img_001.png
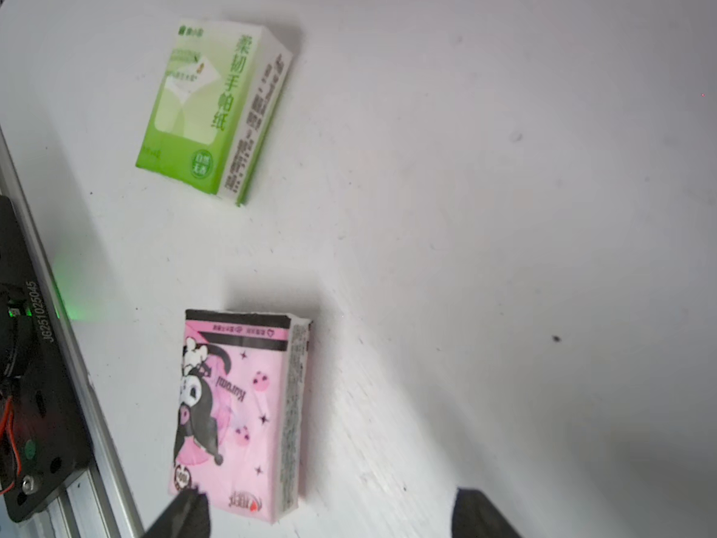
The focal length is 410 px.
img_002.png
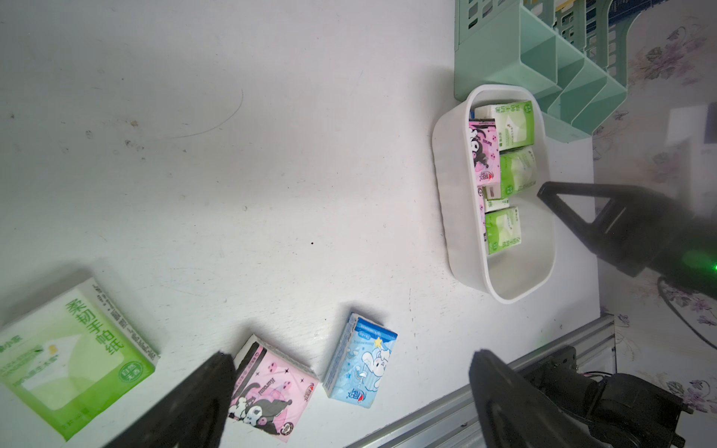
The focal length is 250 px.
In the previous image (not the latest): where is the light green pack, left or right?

left

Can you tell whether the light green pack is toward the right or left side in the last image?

left

